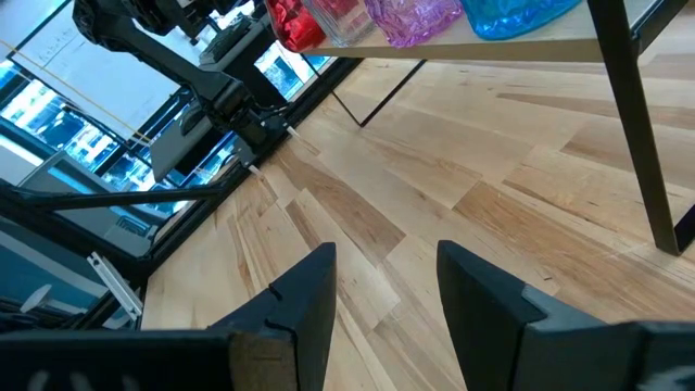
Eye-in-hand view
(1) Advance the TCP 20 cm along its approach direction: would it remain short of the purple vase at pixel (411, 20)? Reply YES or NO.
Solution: NO
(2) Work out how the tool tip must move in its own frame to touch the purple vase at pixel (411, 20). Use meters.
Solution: Right 0.024 m, up 0.081 m, forward 0.149 m
